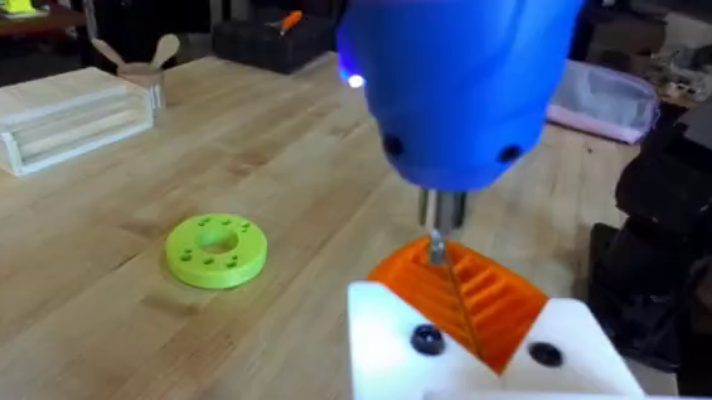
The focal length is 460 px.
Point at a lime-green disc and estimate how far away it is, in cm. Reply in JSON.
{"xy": [217, 241], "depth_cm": 42.6}
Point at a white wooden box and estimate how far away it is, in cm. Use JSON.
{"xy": [32, 124], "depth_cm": 50.0}
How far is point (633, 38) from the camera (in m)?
1.78
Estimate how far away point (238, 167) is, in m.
0.56
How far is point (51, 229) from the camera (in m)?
0.43
